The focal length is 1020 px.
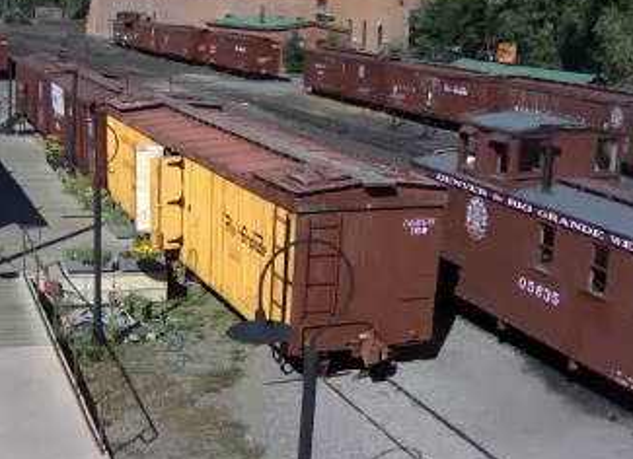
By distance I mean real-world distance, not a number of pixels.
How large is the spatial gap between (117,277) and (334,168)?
5.37 meters

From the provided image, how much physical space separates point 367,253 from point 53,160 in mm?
19543

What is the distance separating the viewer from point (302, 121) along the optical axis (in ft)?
156

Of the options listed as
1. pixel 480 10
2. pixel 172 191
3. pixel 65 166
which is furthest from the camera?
pixel 480 10

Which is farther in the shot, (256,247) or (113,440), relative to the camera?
(256,247)

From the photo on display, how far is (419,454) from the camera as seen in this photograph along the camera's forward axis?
1496 cm

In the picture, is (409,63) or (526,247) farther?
(409,63)

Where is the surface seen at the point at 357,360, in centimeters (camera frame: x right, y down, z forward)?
(71, 232, 1833)

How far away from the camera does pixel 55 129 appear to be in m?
36.7

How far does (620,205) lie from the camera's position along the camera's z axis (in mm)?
18020

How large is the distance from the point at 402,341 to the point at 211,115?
10179mm

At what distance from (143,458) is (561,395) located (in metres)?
7.25

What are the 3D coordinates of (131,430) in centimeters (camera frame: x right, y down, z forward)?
(-277, 301, 1532)

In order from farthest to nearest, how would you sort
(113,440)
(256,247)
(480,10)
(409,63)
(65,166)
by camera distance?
1. (480,10)
2. (409,63)
3. (65,166)
4. (256,247)
5. (113,440)

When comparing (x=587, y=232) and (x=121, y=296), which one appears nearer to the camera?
(x=587, y=232)

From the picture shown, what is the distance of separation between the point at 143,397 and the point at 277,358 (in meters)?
2.73

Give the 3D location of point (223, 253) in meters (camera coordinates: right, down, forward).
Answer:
(-1.78, 0.46, 19.45)

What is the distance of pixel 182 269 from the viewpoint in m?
22.7

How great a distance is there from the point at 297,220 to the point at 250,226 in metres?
1.91

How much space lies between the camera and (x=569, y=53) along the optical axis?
61647 mm

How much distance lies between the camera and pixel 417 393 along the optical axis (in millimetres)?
17287

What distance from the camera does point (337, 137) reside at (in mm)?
42704

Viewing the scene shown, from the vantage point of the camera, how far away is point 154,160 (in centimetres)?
2150
